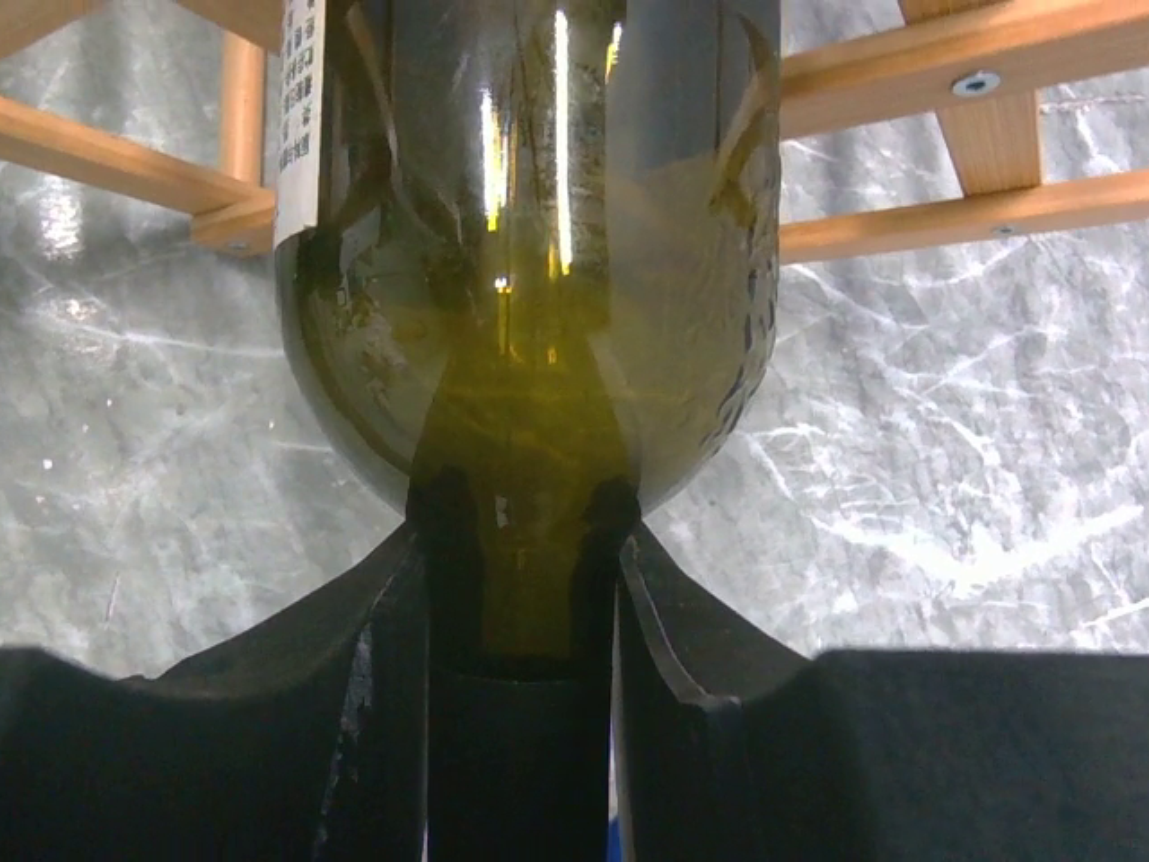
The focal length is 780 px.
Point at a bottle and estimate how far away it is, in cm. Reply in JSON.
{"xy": [530, 169], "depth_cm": 8.9}
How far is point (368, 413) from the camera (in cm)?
10.2
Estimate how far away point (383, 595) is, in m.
0.098
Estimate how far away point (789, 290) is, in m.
0.307
